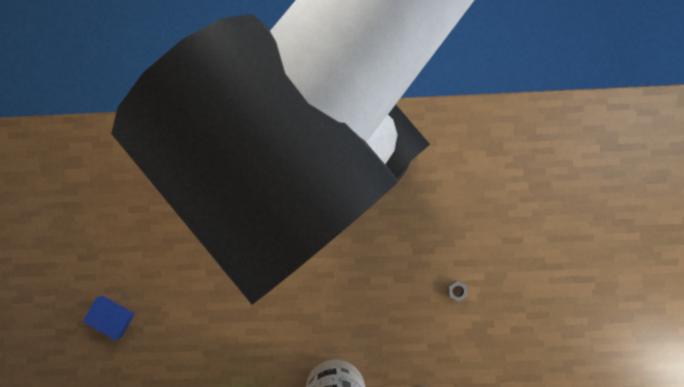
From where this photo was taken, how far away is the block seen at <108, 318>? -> Approximately 70.6cm
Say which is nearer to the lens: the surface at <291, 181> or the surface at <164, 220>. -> The surface at <291, 181>
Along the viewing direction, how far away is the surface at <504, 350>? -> Approximately 74.2cm
